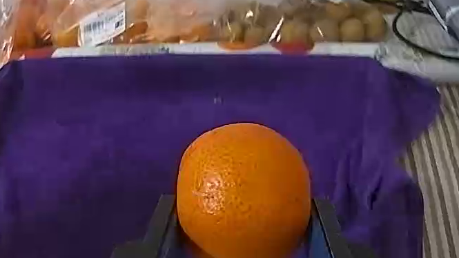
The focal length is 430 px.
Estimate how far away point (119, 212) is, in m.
0.268
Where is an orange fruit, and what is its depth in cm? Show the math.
Location: (241, 195)
Opposite edges: (176, 198), (310, 198)
Apparent size = 310 - 176 = 134 px
Real size ≈ 3.4 cm
Distance from the camera = focal length * real size / apparent size = 430 * 3.4 / 134 = 10.9 cm
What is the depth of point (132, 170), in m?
0.295
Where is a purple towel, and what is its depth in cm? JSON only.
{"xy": [57, 170], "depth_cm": 30.1}
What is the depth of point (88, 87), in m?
0.355
